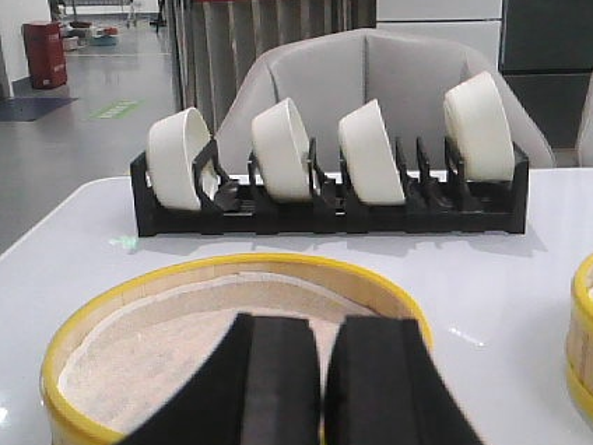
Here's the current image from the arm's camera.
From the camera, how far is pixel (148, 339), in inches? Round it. 18 in
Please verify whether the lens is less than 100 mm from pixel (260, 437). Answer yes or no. yes
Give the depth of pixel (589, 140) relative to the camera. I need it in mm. 976 mm
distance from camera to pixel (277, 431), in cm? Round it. 8 cm
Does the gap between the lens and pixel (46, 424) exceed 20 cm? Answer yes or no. yes
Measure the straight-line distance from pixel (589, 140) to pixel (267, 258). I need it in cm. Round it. 66 cm
